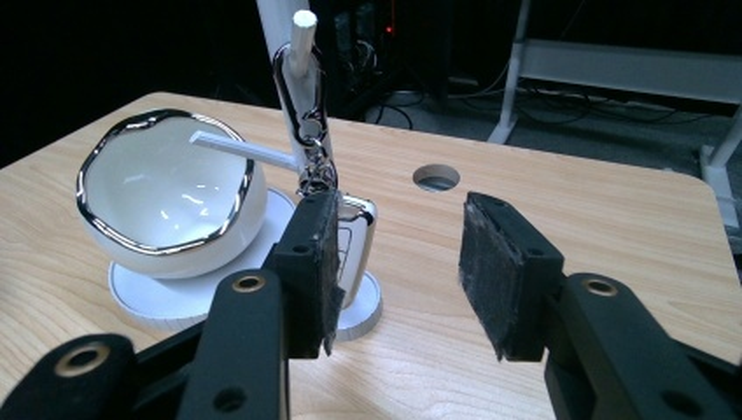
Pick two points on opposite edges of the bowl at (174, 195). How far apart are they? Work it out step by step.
True span ≈ 12.7 cm
Edge pixels: (121, 123), (220, 265)
Span in pixels = √((220 − 121)² + (265 − 123)²) = 173 px
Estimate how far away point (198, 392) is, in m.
0.05
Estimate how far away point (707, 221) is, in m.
0.33
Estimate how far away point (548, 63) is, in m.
1.45
